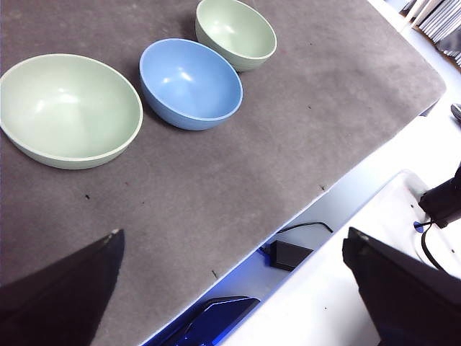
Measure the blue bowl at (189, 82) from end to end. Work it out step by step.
Real span ≈ 13.8 cm
Opposite edges: (149, 45), (224, 120)
Span in the image = √((224 − 149)² + (120 − 45)²) = 106 px
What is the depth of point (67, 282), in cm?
7.8
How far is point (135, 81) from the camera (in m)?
0.456
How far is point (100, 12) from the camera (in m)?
0.493
